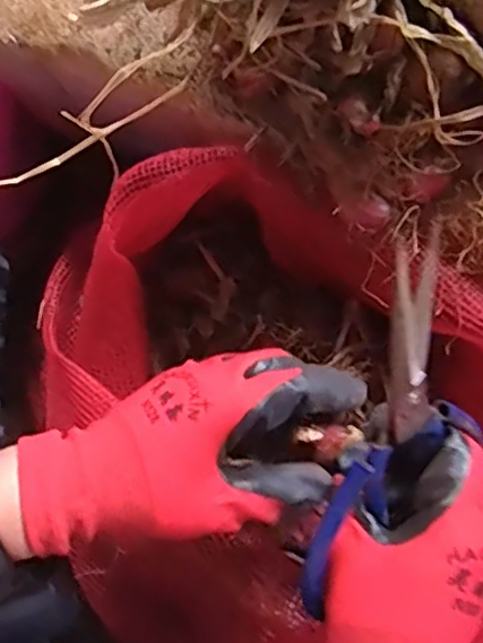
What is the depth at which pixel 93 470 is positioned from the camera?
1.084 ft

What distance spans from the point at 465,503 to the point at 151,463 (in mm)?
139

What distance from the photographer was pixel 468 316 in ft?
1.36

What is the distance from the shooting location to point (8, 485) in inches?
12.69

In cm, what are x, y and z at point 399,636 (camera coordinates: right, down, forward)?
(6.5, 12.8, 30.4)

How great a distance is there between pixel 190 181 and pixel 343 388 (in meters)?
0.14

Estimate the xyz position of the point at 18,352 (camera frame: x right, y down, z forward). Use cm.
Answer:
(-21.4, 2.7, 66.4)

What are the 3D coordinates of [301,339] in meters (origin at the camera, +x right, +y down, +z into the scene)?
(0.038, 0.010, 0.456)

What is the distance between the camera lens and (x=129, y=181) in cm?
39.8

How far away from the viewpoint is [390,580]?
1.012 ft

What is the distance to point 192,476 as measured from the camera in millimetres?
332

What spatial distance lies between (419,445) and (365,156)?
0.14m

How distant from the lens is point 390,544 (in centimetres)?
31.3

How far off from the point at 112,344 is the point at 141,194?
98mm

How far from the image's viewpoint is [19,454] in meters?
0.34

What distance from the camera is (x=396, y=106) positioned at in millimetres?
335
